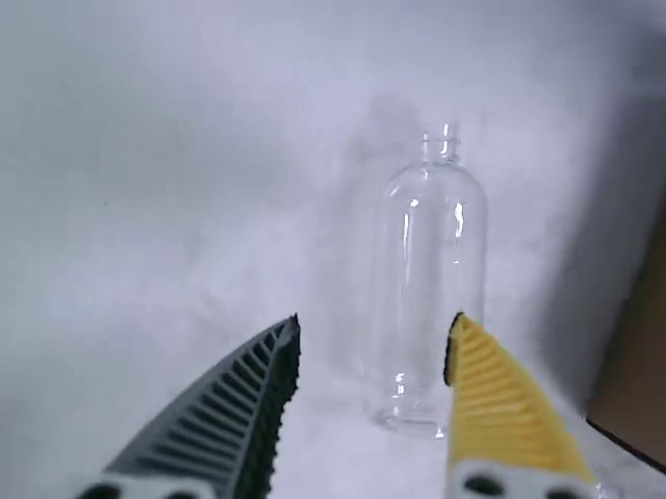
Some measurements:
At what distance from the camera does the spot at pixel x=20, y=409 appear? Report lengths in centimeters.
Roughly 18.0 centimeters.

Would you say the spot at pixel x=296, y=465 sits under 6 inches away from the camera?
no

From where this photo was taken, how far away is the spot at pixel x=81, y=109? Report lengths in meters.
Approximately 0.183 meters.

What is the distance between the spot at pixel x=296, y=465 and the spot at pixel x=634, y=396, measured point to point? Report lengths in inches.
roughly 5.3 inches

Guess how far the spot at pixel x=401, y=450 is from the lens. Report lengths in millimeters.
Close to 196 millimeters.

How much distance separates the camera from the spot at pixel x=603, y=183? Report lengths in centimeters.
Looks like 20.6 centimeters.

